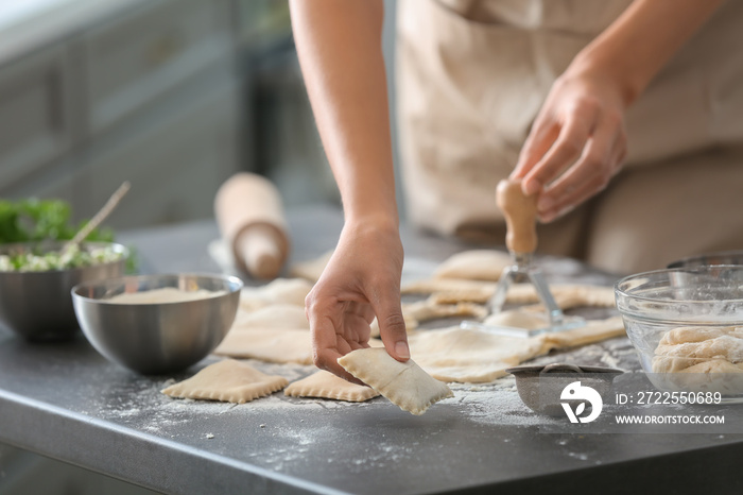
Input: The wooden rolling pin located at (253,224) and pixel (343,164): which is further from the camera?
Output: the wooden rolling pin located at (253,224)
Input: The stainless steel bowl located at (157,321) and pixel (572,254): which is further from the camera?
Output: pixel (572,254)
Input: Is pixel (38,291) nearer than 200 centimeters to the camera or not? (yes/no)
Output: yes
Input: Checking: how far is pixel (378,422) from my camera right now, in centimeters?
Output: ~94.1 centimeters
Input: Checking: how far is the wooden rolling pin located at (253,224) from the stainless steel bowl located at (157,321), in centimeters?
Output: ~49.2 centimeters
